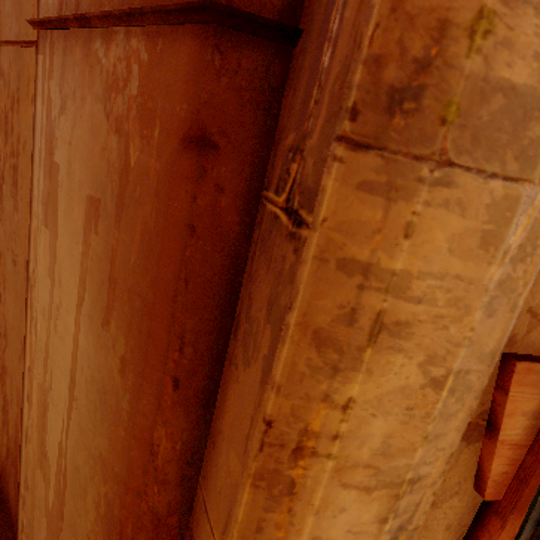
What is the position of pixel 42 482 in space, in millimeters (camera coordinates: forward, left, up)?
(1620, 836, -783)

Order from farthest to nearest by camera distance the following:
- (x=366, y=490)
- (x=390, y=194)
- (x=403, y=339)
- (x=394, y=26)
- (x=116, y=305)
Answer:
1. (x=116, y=305)
2. (x=366, y=490)
3. (x=403, y=339)
4. (x=390, y=194)
5. (x=394, y=26)

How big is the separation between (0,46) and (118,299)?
2.46 meters

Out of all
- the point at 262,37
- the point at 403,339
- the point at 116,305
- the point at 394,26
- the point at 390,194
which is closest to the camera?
the point at 394,26

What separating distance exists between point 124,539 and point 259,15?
1.15 m

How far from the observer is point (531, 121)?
1.88 feet

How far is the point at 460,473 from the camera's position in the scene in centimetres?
92

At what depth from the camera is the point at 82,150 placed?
48.0 inches

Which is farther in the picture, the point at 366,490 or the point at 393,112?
the point at 366,490

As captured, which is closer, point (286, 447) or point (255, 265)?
point (286, 447)

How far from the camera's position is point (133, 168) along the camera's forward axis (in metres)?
1.00

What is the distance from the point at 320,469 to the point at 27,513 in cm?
174

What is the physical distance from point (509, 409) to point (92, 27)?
1.19 metres

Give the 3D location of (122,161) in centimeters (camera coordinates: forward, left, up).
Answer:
(104, 32, 23)

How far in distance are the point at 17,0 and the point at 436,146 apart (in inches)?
106

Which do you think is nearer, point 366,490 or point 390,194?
point 390,194

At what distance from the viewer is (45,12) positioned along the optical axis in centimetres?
141

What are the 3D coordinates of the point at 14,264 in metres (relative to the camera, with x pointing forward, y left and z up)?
(2.74, 1.51, 0.02)

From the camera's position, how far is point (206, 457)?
3.37 ft

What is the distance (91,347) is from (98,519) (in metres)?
0.47

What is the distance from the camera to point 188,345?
94 cm

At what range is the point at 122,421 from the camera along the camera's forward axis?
42.0 inches

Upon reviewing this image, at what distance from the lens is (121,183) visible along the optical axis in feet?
3.43
